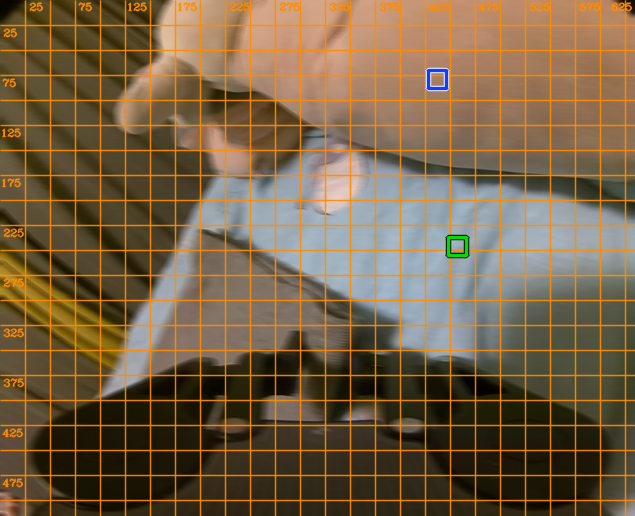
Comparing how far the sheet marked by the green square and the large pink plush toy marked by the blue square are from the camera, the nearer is the large pink plush toy.
